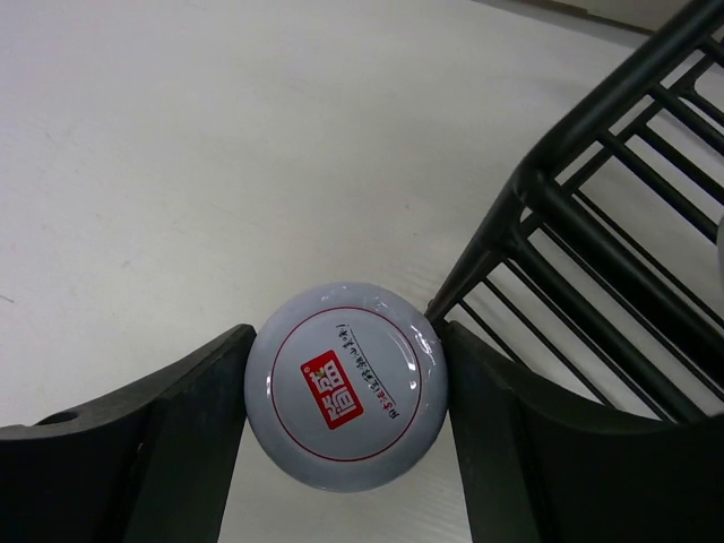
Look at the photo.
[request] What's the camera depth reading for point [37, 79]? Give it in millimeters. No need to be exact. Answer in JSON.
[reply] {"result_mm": 277}
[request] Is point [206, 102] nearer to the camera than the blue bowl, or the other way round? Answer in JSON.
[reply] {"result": null}
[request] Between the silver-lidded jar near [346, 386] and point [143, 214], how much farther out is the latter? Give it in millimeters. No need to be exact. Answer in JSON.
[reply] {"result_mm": 129}
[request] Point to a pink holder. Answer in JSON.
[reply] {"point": null}
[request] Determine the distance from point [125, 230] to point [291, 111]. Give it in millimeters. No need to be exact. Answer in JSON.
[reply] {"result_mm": 117}
